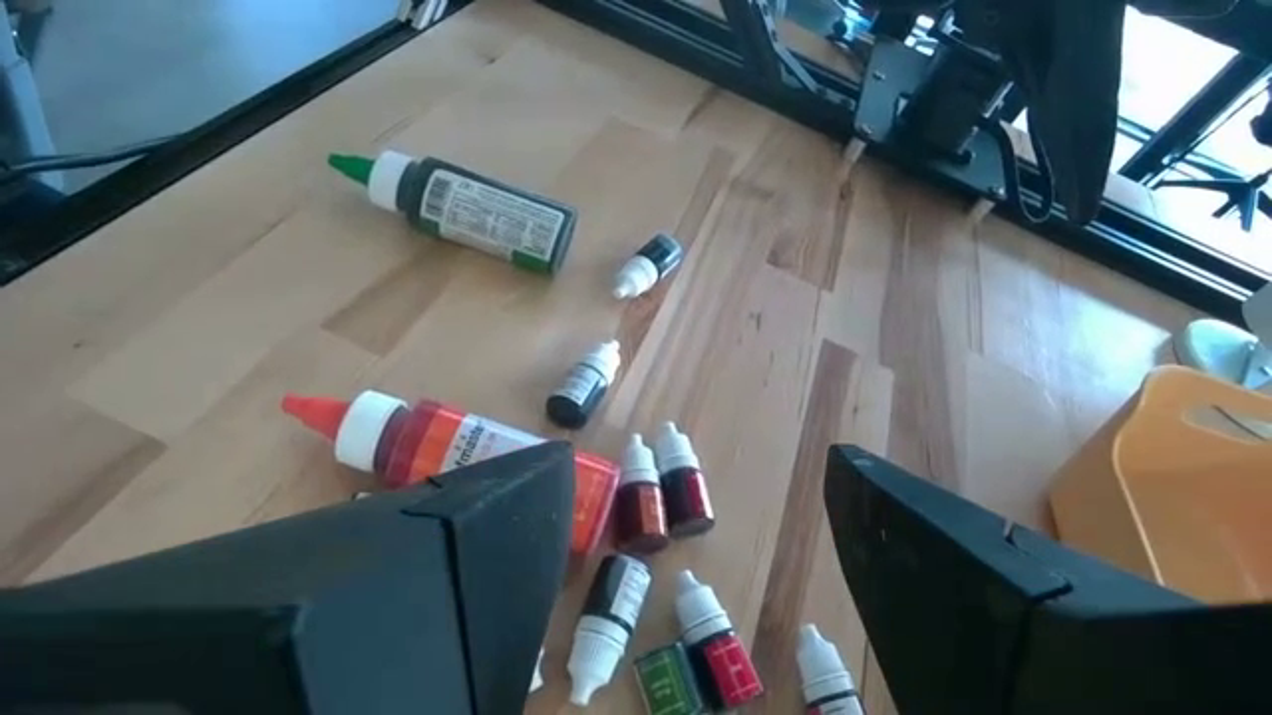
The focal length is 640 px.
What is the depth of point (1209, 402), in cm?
29.4
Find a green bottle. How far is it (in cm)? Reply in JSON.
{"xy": [466, 207], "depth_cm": 29.6}
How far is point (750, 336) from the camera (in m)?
0.339
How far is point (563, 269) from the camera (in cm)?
33.2
